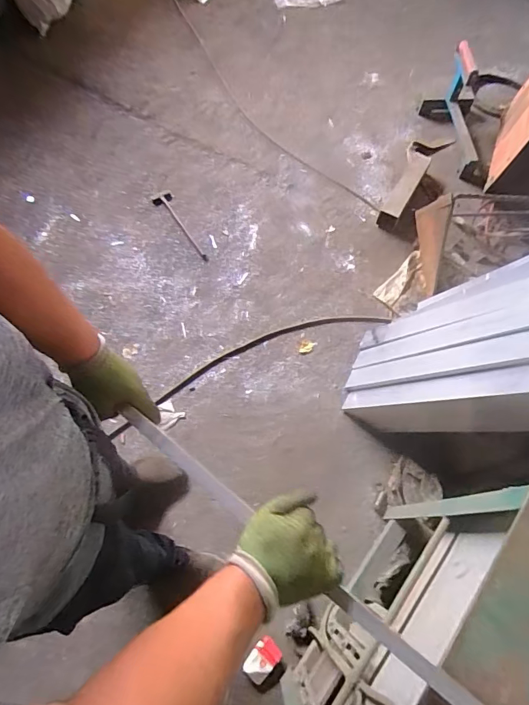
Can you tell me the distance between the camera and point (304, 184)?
69.00 inches

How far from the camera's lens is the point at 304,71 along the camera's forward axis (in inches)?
77.24

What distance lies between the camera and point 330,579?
527mm

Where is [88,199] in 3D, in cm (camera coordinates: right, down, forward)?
(-71.9, -62.5, 177.3)

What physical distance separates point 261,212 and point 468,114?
994mm

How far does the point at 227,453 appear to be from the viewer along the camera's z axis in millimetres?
1421

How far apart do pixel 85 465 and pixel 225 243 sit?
1323 mm

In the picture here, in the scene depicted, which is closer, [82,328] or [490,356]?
[82,328]

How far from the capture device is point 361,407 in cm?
137.3

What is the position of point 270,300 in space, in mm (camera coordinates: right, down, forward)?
(21, -193, 1609)

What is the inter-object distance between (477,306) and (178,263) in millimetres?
1051

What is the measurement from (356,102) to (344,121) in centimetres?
12.7

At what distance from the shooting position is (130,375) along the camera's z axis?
0.653 meters

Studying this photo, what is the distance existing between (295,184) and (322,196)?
12.7 centimetres

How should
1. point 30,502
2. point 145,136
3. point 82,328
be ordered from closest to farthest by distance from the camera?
1. point 30,502
2. point 82,328
3. point 145,136

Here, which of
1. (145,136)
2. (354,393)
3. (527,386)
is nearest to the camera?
(527,386)

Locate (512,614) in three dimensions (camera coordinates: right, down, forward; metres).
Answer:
(0.349, 0.369, 0.614)

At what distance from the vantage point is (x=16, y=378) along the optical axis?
37.0 cm

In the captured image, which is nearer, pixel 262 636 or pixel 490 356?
pixel 490 356

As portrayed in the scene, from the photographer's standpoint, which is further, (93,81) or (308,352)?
(93,81)

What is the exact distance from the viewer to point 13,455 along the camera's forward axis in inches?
13.27

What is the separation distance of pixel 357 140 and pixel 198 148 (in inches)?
26.56

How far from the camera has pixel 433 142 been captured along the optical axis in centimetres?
180.2
